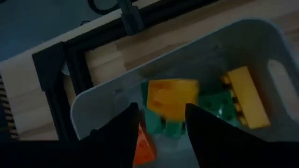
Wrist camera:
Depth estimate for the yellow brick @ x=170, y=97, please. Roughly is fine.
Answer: 15 cm
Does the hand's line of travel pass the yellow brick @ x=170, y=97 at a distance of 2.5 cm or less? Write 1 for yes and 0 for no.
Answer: 1
